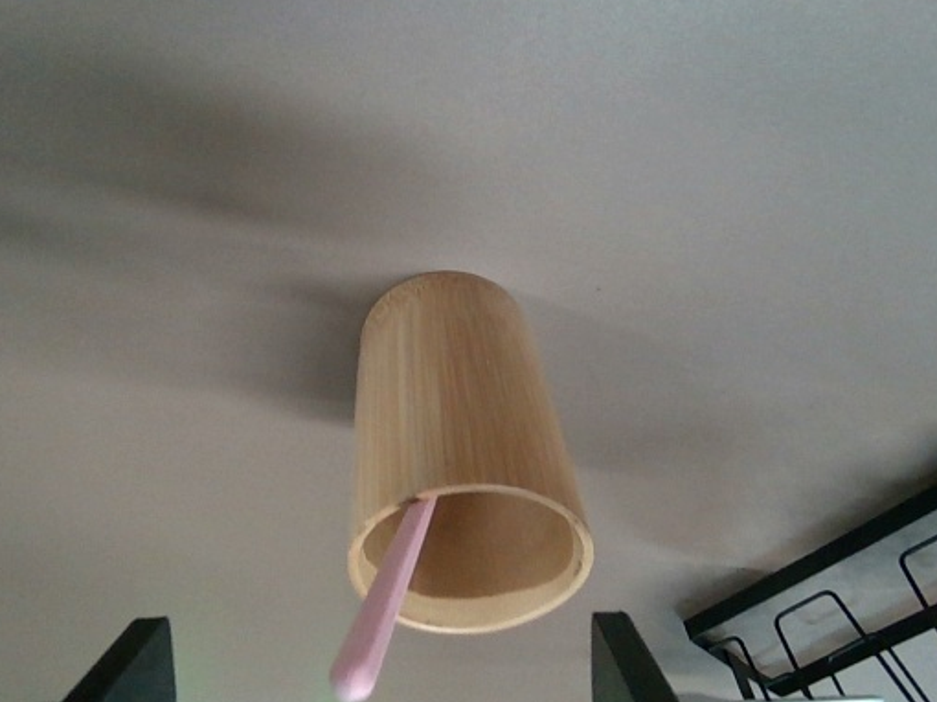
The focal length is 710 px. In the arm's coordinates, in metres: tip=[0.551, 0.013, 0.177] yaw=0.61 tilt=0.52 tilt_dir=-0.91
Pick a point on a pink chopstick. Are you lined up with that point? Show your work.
Pink chopstick: at (357, 669)
Going straight down, the gripper lands at: (385, 588)
Gap right in the image ≈ -0.005 m
Gap up in the image ≈ 0.021 m (as if seen from straight overhead; perspective puts the point's pixel below the landing spot)
Image right, in the arm's axes = (cos(yaw), sin(yaw)) = (cos(0.61), sin(0.61)) = (0.820, 0.573)
Image up, in the arm's axes = (-sin(yaw), cos(yaw)) = (-0.573, 0.820)
Move = gap right · image right + gap up · image up = -0.005 · (0.820, 0.573) + 0.021 · (-0.573, 0.820) = (-0.016, 0.014) m
New position = tip + move = (0.551, 0.013) + (-0.016, 0.014) = (0.535, 0.027) m
Length of the move = √((-0.016)² + 0.014²) = 0.021 m
Lined up (within 0.02 m)? 0.021 ≥ 0.02, so no
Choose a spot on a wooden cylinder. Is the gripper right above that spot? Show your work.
Wooden cylinder: at (454, 416)
Going straight down, the gripper lands at: (385, 588)
Gap right in the image ≈ 0.022 m
Gap up in the image ≈ -0.010 m (as if seen from straight overhead; perspective puts the point's pixel above the landing spot)
Image right, in the arm's axes = (cos(yaw), sin(yaw)) = (cos(0.61), sin(0.61)) = (0.820, 0.573)
Image up, in the arm's axes = (-sin(yaw), cos(yaw)) = (-0.573, 0.820)
Move = gap right · image right + gap up · image up = 0.022 · (0.820, 0.573) + (-0.010) · (-0.573, 0.820) = (0.024, 0.004) m
New position = tip + move = (0.551, 0.013) + (0.024, 0.004) = (0.575, 0.017) m
Length of the move = √(0.024² + 0.004²) = 0.024 m
Lined up (within 0.02 m)? 0.024 ≥ 0.02, so no
